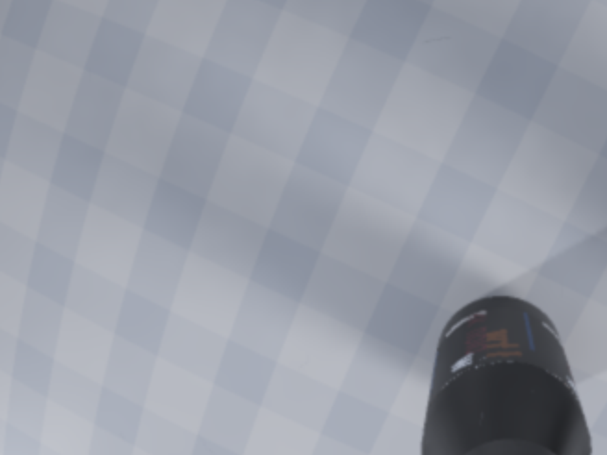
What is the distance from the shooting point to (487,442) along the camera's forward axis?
142 mm

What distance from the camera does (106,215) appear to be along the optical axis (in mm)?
255

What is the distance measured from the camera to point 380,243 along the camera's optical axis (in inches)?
9.06

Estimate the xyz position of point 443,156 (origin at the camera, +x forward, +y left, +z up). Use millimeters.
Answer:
(219, -46, 24)

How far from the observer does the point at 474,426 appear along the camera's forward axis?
0.149 m

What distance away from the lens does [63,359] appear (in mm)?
274

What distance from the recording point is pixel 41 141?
25.7 centimetres

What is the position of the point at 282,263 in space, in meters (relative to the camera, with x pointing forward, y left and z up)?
(0.240, 0.008, -0.013)

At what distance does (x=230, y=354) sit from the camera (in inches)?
9.96

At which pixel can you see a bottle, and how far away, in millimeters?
(506, 435), 142 millimeters

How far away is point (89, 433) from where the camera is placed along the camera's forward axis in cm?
27.9
